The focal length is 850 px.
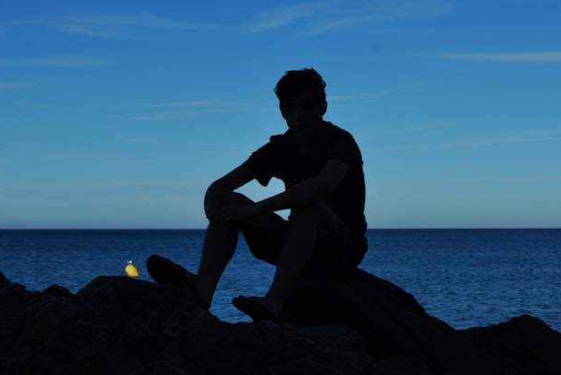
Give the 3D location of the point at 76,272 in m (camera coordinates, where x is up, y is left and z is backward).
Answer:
(-6.60, 15.83, -66.98)

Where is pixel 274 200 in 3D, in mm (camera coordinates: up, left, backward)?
(-107, 49, -7020)

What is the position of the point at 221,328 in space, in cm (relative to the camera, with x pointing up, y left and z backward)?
(-102, 43, -630)

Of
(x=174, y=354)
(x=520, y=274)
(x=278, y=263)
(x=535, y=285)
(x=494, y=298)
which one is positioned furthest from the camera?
(x=520, y=274)

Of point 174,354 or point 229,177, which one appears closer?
point 174,354

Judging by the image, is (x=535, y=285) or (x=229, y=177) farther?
(x=535, y=285)

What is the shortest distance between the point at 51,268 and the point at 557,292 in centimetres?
4231

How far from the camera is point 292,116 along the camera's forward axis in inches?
307

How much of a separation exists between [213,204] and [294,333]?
1.40 metres

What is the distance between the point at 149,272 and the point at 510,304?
3748cm

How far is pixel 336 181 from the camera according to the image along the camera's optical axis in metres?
7.06

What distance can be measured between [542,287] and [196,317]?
5125 cm

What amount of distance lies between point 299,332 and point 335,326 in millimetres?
580

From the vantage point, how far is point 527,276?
217ft

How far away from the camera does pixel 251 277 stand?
6560 centimetres

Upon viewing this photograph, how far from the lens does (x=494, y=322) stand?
111 ft

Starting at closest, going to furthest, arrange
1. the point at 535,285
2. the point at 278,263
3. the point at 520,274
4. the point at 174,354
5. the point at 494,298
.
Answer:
the point at 174,354 < the point at 278,263 < the point at 494,298 < the point at 535,285 < the point at 520,274

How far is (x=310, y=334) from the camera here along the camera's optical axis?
6896 millimetres

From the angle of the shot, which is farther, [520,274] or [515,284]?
[520,274]

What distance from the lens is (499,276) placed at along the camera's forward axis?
66376 mm

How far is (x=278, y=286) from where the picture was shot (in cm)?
718

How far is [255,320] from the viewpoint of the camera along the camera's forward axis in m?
7.08

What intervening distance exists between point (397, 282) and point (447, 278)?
262 inches
